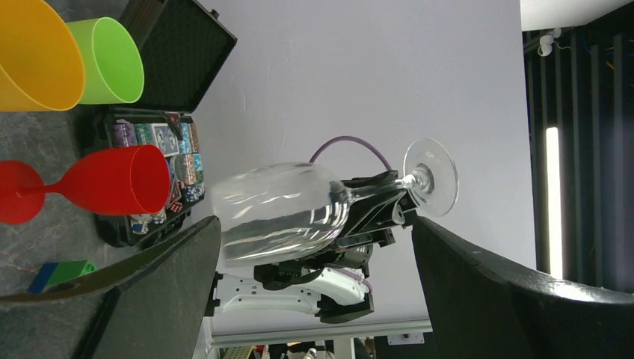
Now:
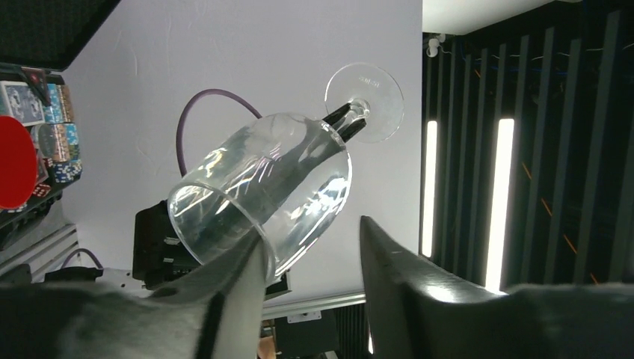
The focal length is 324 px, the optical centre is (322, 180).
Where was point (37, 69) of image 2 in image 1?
[174, 113]
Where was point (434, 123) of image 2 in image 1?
[554, 129]
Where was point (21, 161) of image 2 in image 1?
[159, 179]
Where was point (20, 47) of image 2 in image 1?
[164, 97]
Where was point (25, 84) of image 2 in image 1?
[166, 125]
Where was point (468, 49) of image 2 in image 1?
[593, 39]
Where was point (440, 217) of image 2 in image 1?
[571, 238]
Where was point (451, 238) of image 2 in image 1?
[589, 264]
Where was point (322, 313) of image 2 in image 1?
[425, 336]
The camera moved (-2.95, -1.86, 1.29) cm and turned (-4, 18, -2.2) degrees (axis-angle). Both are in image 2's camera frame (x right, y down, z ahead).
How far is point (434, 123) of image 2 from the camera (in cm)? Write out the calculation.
Same point in image 1: (554, 129)
Lens distortion: small
Corrected for the turn = (554, 129) rotated by (4, -18, 2.2) degrees = (428, 121)
Disparity in x = 428 - 434 = -6 px, too small to triangulate
Depth ~ 256.8 cm
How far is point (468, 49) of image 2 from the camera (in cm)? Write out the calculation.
Same point in image 1: (593, 39)
Lens distortion: small
Corrected for the turn = (593, 39) rotated by (4, -18, 2.2) degrees = (462, 47)
Disparity in x = 462 - 468 = -6 px, too small to triangulate
Depth ~ 218.9 cm
